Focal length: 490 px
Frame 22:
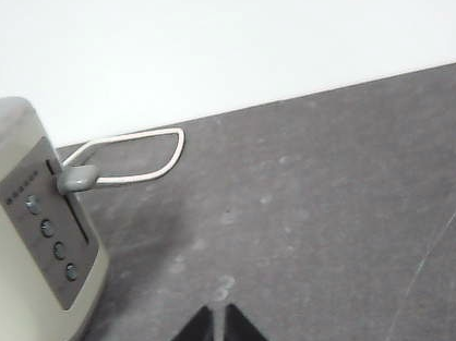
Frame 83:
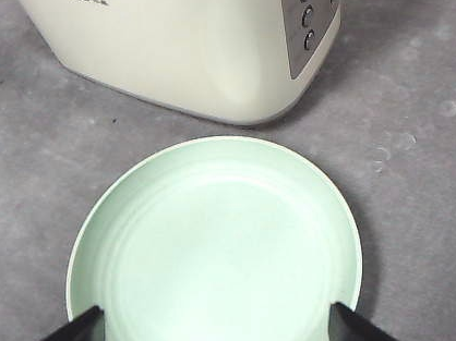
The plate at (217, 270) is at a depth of 13.6 in.
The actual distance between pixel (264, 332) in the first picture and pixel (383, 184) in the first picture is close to 8.2 in.
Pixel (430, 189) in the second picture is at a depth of 13.8 in.
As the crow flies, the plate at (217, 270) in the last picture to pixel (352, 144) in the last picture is 5.6 in.
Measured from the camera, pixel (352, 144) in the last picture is 15.1 in away.
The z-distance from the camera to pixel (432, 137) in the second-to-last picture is 21.2 in.
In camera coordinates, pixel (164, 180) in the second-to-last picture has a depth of 24.4 in.
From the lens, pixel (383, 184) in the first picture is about 19.0 in away.
